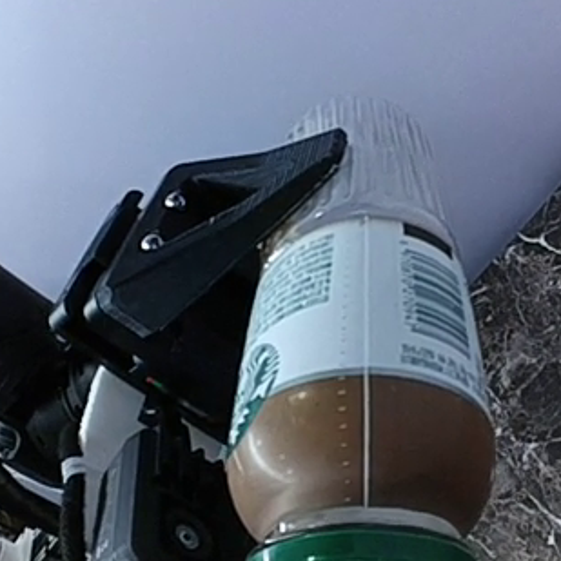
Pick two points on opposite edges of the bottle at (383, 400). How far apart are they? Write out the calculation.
Physical size ≈ 4.6 cm
Endpoints: (236, 400), (485, 400)
Size in the image = 485 − 236 = 249 px
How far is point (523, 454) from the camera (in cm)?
50.5
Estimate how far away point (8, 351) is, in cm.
21.9
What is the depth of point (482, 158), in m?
0.693
